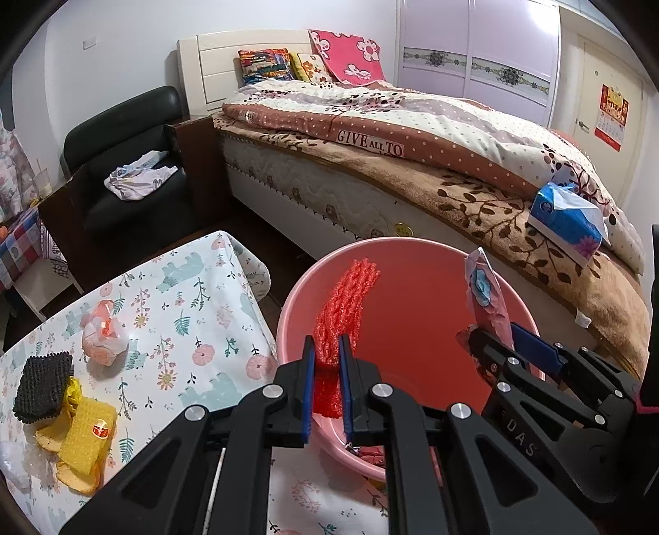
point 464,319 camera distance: 254 millimeters
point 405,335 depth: 305 millimeters
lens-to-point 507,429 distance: 66 millimeters
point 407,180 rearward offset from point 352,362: 338 millimeters
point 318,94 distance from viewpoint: 787 millimeters
